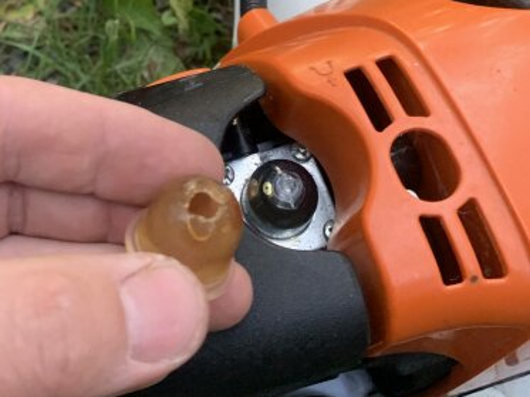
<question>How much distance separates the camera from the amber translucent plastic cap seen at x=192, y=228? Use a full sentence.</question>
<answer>The amber translucent plastic cap seen at x=192, y=228 has a depth from the camera of 11.7 inches.</answer>
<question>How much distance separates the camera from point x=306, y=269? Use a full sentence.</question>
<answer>Point x=306, y=269 has a depth from the camera of 13.3 inches.</answer>
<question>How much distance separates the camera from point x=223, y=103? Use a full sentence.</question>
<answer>Point x=223, y=103 has a depth from the camera of 14.1 inches.</answer>
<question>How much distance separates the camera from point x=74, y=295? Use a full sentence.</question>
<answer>Point x=74, y=295 has a depth from the camera of 11.1 inches.</answer>
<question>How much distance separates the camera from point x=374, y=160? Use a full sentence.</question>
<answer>Point x=374, y=160 has a depth from the camera of 13.2 inches.</answer>
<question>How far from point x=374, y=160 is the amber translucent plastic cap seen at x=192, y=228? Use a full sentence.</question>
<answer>Measured point to point, the amber translucent plastic cap seen at x=192, y=228 and point x=374, y=160 are 2.3 inches apart.</answer>
